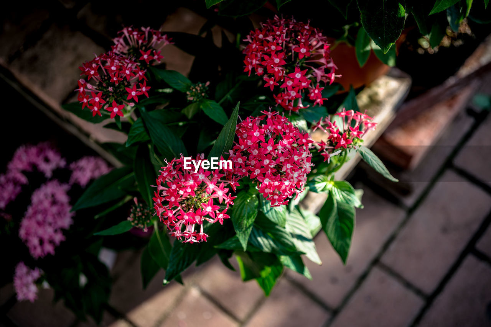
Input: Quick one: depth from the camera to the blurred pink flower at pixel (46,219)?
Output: 49.8 cm
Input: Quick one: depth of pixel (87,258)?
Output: 51.0 cm
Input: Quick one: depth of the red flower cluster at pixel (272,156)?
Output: 33.5 cm
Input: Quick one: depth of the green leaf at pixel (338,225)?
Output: 40.6 cm
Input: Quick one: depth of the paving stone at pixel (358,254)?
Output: 66.5 cm
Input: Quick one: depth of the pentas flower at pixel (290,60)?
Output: 38.9 cm
